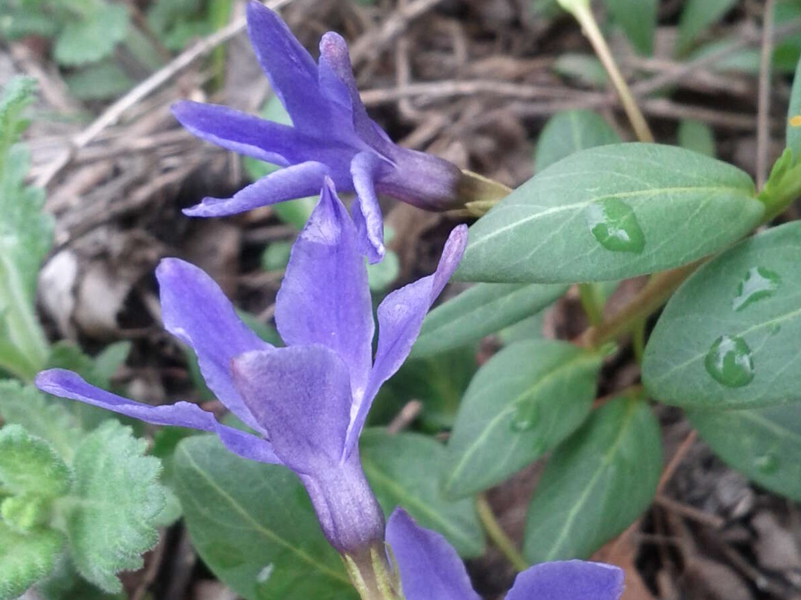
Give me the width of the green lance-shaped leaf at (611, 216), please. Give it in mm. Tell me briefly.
13 mm
